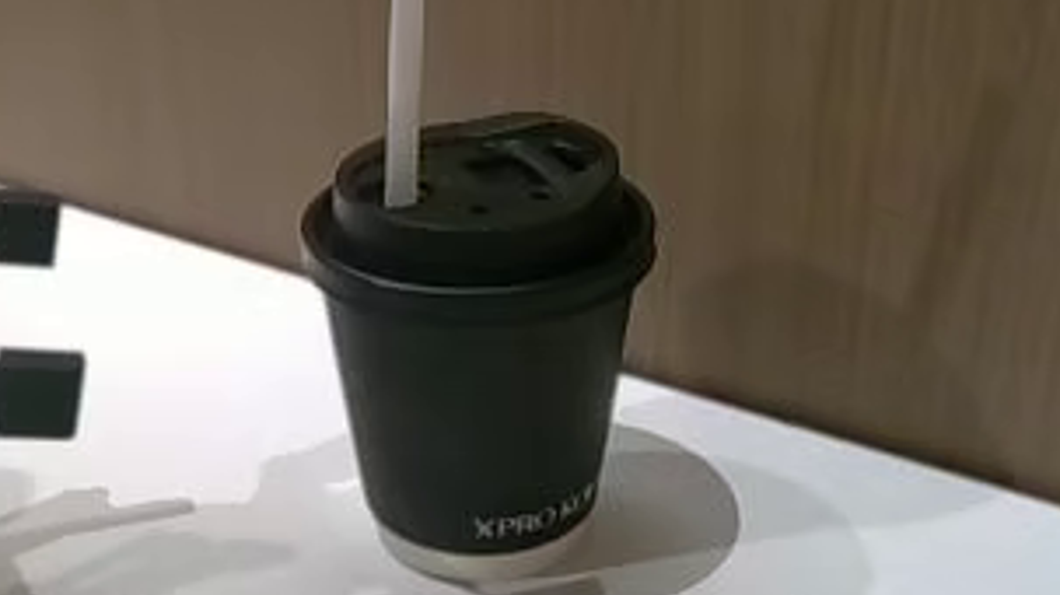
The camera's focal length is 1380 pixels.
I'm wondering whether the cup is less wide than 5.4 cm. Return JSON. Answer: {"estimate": false}
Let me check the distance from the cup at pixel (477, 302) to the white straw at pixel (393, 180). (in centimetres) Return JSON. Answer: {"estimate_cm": 4.0}
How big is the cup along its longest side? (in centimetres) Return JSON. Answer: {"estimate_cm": 11.9}
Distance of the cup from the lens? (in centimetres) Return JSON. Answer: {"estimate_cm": 31.9}
